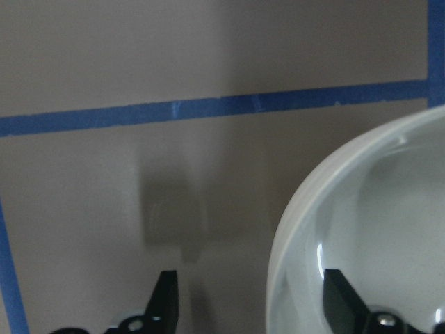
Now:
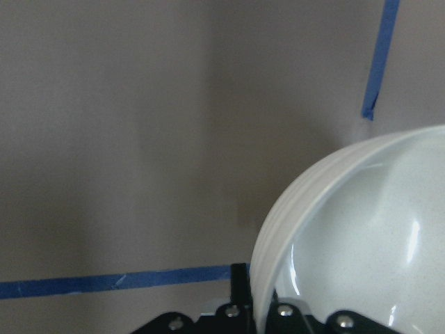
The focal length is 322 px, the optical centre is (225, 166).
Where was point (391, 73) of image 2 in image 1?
out of view
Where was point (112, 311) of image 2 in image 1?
out of view
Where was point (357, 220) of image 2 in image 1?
out of view
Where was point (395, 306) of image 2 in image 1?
out of view
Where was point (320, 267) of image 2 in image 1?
out of view
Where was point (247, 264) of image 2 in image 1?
out of view
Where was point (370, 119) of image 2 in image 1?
out of view
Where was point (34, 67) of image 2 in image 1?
out of view
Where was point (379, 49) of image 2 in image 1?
out of view
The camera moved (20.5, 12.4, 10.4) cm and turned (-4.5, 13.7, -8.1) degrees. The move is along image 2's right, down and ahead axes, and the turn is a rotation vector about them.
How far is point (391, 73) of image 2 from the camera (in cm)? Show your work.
Match in image 1: out of view, so can't triangulate
Depth by eye ≈ 18.8 cm
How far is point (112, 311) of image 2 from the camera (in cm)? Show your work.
Match in image 1: out of view, so can't triangulate
Depth by eye ≈ 18.0 cm
